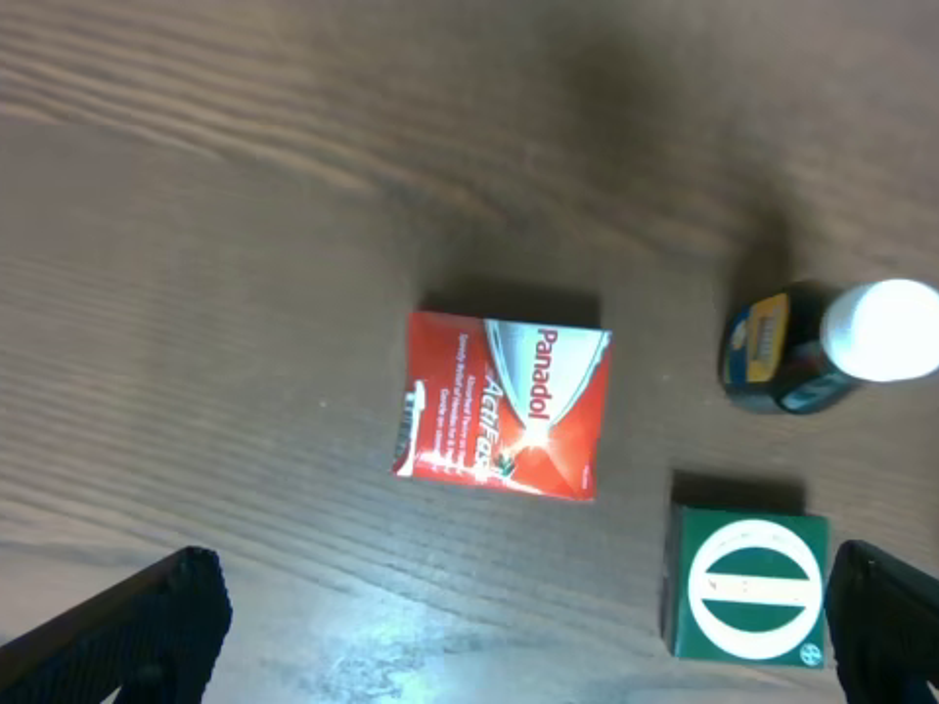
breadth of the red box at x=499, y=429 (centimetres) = 8.1
